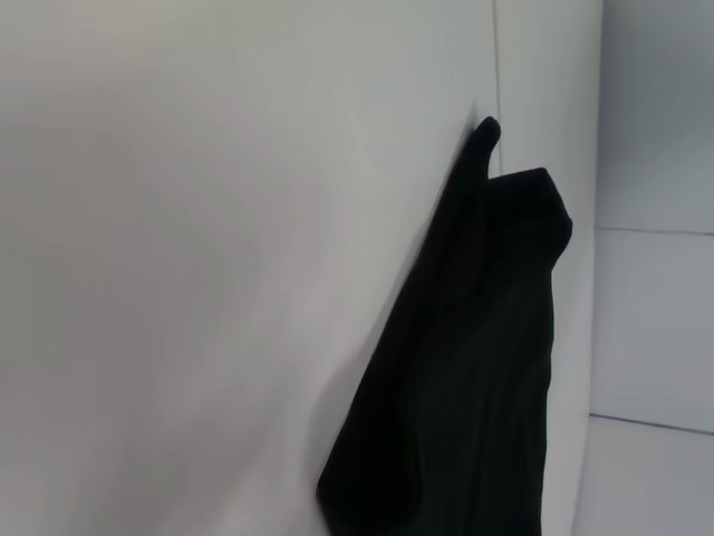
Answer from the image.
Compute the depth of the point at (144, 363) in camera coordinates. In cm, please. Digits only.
12.6
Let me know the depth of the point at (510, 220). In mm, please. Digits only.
333
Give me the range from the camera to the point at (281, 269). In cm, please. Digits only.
17.3
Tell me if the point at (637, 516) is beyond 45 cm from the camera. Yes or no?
yes
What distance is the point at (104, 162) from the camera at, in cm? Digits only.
11.3
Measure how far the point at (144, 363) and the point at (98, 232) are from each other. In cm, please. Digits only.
2.7
